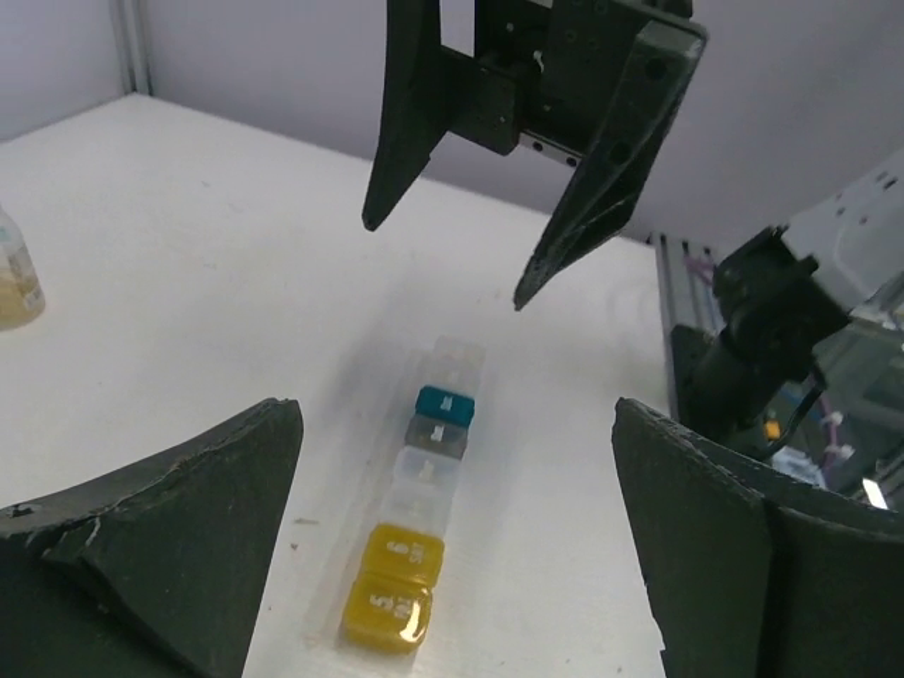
Input: Give me the width of the small amber vial @ (387,610), please.
Output: 1.6 inches
Input: What depth would a depth sensor at the camera report for the small amber vial @ (387,610)?
Output: 10.7 inches
